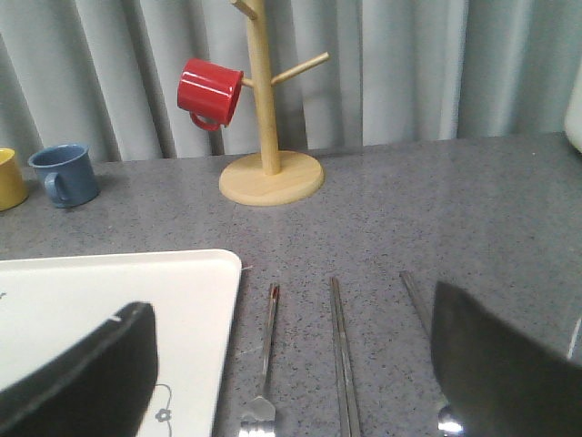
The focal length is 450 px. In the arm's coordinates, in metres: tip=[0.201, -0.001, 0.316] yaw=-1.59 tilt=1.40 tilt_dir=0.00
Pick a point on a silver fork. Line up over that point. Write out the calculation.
Silver fork: at (257, 422)
Going straight down, the gripper lands: below the image
Error right in the image ≈ -0.051 m
Error up in the image ≈ 0.116 m
Image right, in the arm's axes = (cos(yaw), sin(yaw)) = (cos(-1.59), sin(-1.59)) = (-0.019, -1.000)
Image up, in the arm's axes = (-sin(yaw), cos(yaw)) = (1.000, -0.019)
Move = error right × image right + error up × image up = -0.051 × (-0.019, -1.000) + 0.116 × (1.000, -0.019) = (0.117, 0.049) m
Goal = tip + move = (0.201, -0.001) + (0.117, 0.049) = (0.318, 0.048) m
Distance to move = √(0.117² + 0.049²) = 0.127 m
Lined up before the move (within 0.02 m)? 0.127 ≥ 0.02, so no
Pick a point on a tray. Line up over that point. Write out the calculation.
Tray: at (55, 299)
Going straight down, the gripper lands: below the image
Error right in the image ≈ -0.261 m
Error up in the image ≈ 0.258 m
Image right, in the arm's axes = (cos(yaw), sin(yaw)) = (cos(-1.59), sin(-1.59)) = (-0.019, -1.000)
Image up, in the arm's axes = (-sin(yaw), cos(yaw)) = (1.000, -0.019)
Move = error right × image right + error up × image up = -0.261 × (-0.019, -1.000) + 0.258 × (1.000, -0.019) = (0.263, 0.256) m
Goal = tip + move = (0.201, -0.001) + (0.263, 0.256) = (0.464, 0.255) m
Distance to move = √(0.263² + 0.256²) = 0.367 m
Lined up before the move (within 0.02 m)? 0.367 ≥ 0.02, so no
